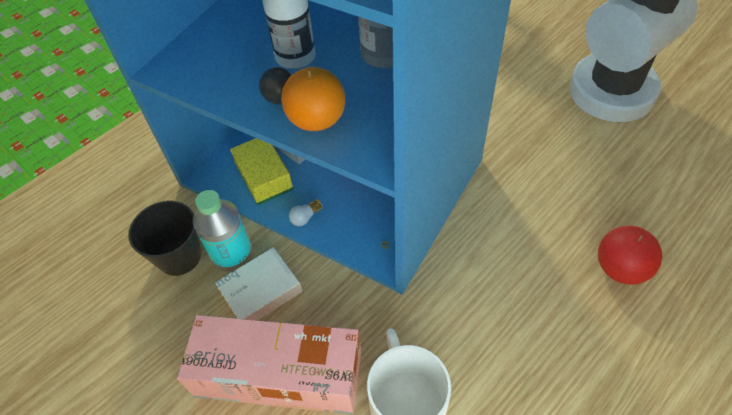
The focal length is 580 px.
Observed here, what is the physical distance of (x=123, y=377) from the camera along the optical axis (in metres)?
0.745

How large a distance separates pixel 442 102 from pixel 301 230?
0.338m

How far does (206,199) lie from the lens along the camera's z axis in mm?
733

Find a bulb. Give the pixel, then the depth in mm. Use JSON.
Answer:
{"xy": [304, 213], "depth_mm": 834}

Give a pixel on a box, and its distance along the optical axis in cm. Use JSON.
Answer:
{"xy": [259, 286], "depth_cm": 78.1}

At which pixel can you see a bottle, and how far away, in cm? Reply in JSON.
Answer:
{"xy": [222, 232], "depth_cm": 75.0}

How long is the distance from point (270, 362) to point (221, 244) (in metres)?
0.180

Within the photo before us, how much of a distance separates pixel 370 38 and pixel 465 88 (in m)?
0.130

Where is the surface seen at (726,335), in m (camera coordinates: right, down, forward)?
(0.460, 0.164, 0.739)

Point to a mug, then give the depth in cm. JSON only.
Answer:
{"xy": [407, 381], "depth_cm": 72.0}

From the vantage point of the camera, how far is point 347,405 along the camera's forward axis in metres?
0.677

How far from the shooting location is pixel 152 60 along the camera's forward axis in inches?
29.41

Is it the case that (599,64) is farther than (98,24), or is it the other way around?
(599,64)

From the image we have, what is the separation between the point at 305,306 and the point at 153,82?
0.350 metres

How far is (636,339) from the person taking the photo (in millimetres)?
742

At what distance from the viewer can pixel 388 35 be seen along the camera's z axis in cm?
67.8

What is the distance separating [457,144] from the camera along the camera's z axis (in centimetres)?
72.8

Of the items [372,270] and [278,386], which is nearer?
[278,386]

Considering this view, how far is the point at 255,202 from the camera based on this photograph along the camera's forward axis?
0.882 m

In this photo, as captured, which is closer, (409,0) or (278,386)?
(409,0)

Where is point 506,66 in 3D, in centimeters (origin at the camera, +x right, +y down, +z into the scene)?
(25.3, -25.5, 104.4)
